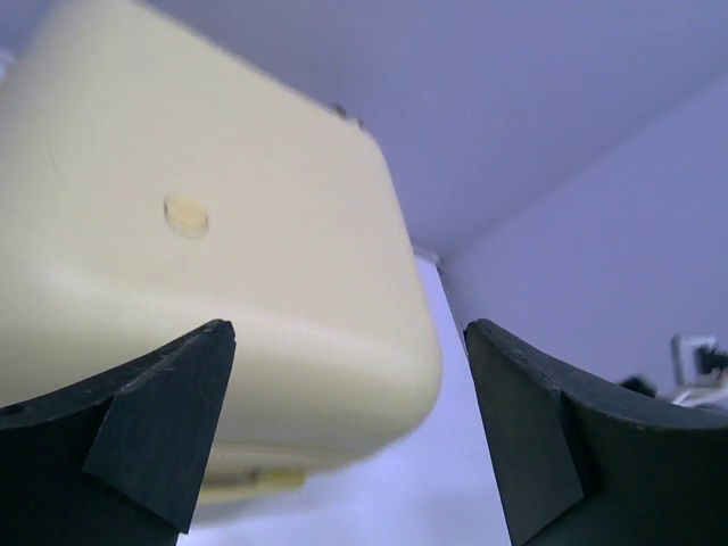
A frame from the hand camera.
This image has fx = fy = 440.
**Before the grasp: does the shell at <205, 228> fit within a 6 centimetres grip aperture?**
Yes.

**Distance of the shell at <205, 228> from the lens? Roughly is fine. Say it as you would aloud.**
Twenty-seven centimetres.

